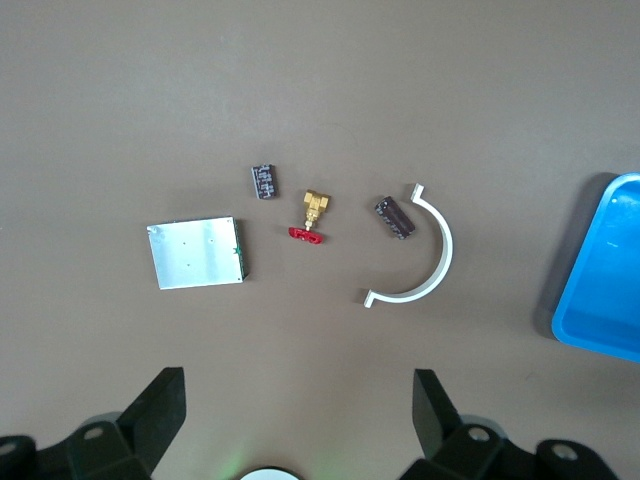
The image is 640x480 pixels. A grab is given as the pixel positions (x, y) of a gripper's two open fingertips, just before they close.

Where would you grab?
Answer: [[300, 212], [325, 220]]

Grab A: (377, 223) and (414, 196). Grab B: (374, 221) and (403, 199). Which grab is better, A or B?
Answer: B

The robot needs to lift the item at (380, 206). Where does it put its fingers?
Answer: [[381, 226], [407, 205]]

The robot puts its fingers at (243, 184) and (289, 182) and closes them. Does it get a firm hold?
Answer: Yes

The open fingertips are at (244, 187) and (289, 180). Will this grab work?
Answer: Yes

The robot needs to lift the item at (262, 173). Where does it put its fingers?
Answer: [[251, 183], [281, 178]]

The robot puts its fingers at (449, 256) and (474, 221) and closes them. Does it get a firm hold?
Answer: No

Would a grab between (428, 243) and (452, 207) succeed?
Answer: Yes

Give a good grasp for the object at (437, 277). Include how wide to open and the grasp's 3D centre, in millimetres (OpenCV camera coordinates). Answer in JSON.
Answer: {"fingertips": [[431, 262], [450, 269]], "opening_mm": 32, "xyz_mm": [179, 33, 591]}

